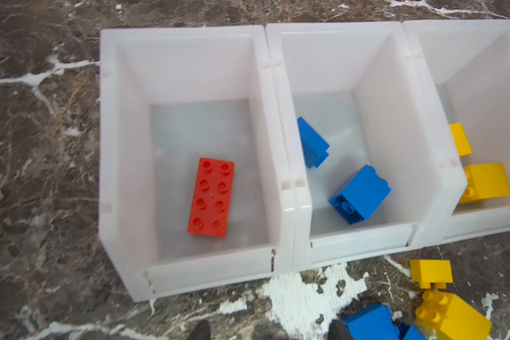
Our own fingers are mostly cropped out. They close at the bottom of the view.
From the wrist camera view, how far is the yellow brick located at <445, 314> from the fingertips? (Unit: m) Reply in plain English.
Answer:
The Euclidean distance from the gripper fingertips to the yellow brick located at <445, 314> is 0.193m.
From the wrist camera view, how far is the blue lego located at <359, 196> from the fingertips? (Unit: m) Reply in plain English.
Answer:
The Euclidean distance from the gripper fingertips to the blue lego located at <359, 196> is 0.157m.
From the wrist camera view, how far is the red lego located at <214, 174> from the fingertips? (Unit: m) Reply in plain English.
Answer:
The Euclidean distance from the gripper fingertips to the red lego located at <214, 174> is 0.152m.
